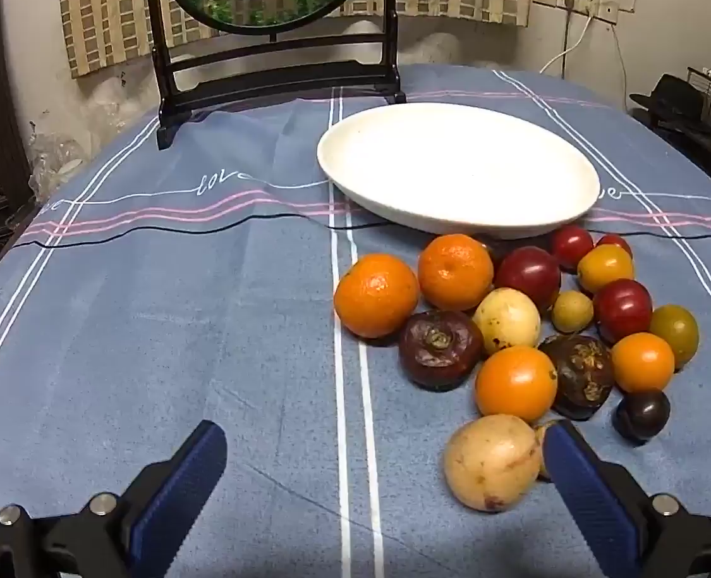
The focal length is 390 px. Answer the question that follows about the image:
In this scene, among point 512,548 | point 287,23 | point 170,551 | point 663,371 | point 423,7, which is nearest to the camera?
point 170,551

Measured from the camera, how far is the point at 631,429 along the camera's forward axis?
5.60 inches

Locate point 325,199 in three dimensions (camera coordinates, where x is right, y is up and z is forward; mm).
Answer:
(-26, 76, 324)

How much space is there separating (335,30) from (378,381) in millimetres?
1150

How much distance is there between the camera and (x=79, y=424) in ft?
0.571

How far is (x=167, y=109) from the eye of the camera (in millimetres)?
480

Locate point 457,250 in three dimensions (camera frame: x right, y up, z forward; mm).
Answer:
(57, 22, 212)

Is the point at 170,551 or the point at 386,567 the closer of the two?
the point at 170,551

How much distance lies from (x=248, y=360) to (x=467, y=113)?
0.364 metres

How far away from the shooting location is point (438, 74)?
0.608 metres

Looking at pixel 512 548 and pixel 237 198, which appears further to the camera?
pixel 237 198

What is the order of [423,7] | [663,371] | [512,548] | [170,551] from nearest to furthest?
[170,551] → [512,548] → [663,371] → [423,7]

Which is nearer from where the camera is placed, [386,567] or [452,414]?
[386,567]

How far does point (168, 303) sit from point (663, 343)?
30.3 cm

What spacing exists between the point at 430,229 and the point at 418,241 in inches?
0.88

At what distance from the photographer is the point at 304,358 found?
0.675ft

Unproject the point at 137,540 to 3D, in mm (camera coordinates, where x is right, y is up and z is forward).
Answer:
(-45, -49, 57)

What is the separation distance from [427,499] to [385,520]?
2.1 cm

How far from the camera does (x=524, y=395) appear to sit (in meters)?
0.147

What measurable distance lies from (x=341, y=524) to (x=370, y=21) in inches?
48.33

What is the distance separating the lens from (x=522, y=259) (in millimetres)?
207

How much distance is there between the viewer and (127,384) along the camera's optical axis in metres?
0.195

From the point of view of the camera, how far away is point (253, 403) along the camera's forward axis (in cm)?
18.6
